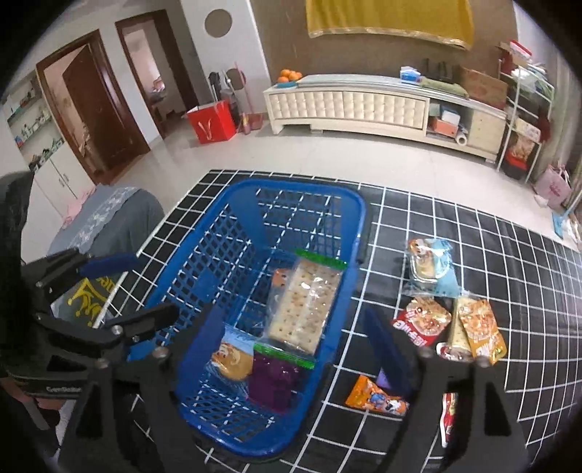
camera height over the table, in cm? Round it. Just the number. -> 28
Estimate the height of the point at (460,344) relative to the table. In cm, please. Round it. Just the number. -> 2
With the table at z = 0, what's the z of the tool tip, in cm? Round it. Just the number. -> 16
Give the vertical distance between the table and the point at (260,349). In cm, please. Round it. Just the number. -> 5
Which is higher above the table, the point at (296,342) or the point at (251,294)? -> point at (296,342)
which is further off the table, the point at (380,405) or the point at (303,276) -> point at (303,276)
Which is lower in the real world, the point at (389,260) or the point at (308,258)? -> point at (389,260)
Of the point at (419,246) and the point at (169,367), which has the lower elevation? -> point at (419,246)
